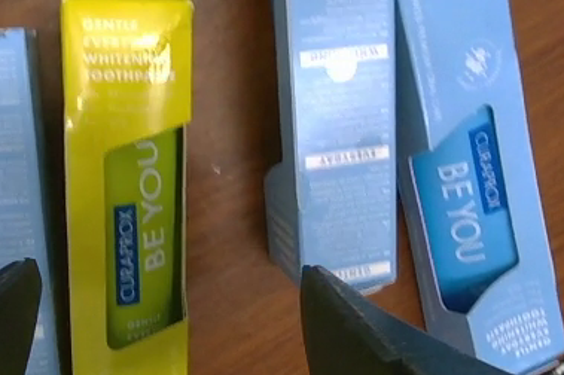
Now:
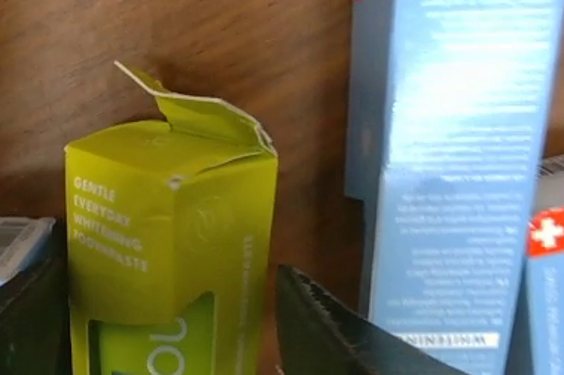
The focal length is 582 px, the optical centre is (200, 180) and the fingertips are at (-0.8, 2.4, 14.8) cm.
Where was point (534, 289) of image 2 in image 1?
[406, 10]
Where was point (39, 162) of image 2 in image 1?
out of view
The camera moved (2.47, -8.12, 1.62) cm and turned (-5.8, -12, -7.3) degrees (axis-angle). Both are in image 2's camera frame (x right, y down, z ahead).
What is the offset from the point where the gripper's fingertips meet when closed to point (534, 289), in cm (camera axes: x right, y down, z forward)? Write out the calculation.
Same point in image 1: (406, 10)
Lens distortion: small
With the camera's turn undone = (406, 10) rotated by (5.8, 12, 7.3) degrees = (595, -39)
Parallax in y = -39 - 289 = -328 px
Pixels from centre = -39 - 180 = -219 px
Depth = (focal length * move down - pixels from centre * move ahead) / parallax = (582 * (-8.12) - (-219) * 1.62) / (-328) = (-4725.84 - (-354.78)) / (-328) = -4371.06 / (-328) = 13.3 cm
Right of the camera = (x - centre x) * depth / focal length = (534 - 200) * 13.3 / 582 = 7.6 cm
Down from the camera = (y - centre y) * depth / focal length = (289 - 180) * 13.3 / 582 = 2.5 cm
Offset = (right, down, depth) - fingertips = (7.6, 2.5, 13.3) - (-0.8, 2.4, 14.8) = (8.4, 0.1, -1.5) cm
Would closing now pinch that exact spot? no
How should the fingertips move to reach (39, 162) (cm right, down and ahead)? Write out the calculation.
Same point in image 1: out of view, so can't triangulate
Estimated depth: about 16.2 cm
Right of the camera = (x - centre x) * depth / focal length = (39 - 200) * 16.2 / 582 = -4.5 cm
Down from the camera = (y - centre y) * depth / focal length = (162 - 180) * 16.2 / 582 = -0.5 cm
Offset = (right, down, depth) - fingertips = (-4.5, -0.5, 16.2) - (-0.8, 2.4, 14.8) = (-3.7, -2.9, 1.4) cm
Would closing now pinch that exact spot? no
